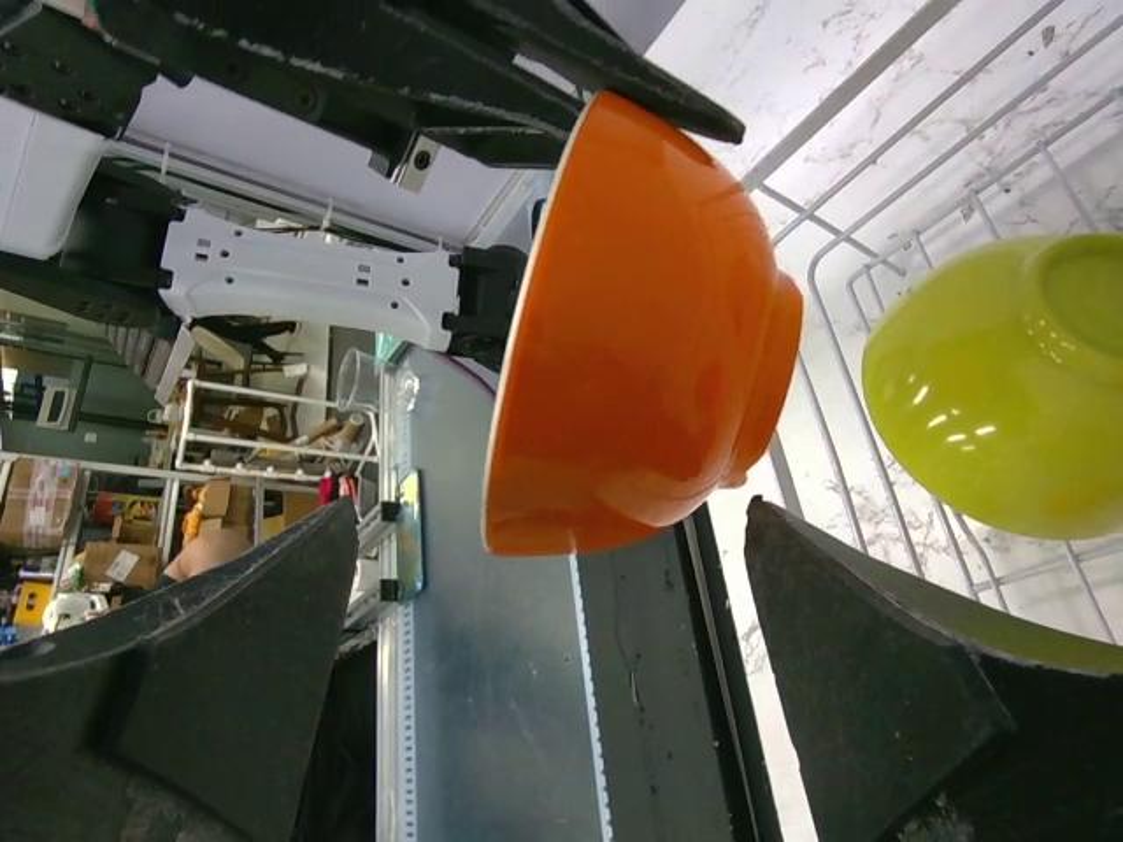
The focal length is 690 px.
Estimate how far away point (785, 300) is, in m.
0.15
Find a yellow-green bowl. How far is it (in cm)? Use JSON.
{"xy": [992, 369], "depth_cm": 21.5}
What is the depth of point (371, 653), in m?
1.05
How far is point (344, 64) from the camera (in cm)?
14.2
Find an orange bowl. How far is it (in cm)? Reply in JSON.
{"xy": [653, 342], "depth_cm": 12.8}
